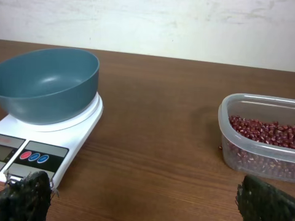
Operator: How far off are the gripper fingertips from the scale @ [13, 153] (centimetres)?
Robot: 27.0 centimetres
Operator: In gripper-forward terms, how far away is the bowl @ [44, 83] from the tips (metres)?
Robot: 0.297 metres
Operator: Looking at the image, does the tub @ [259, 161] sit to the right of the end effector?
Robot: yep
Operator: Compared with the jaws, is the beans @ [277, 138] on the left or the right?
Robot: right
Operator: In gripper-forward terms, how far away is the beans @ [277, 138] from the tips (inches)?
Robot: 6.7 inches
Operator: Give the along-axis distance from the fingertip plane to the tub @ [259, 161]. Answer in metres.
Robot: 0.129 metres
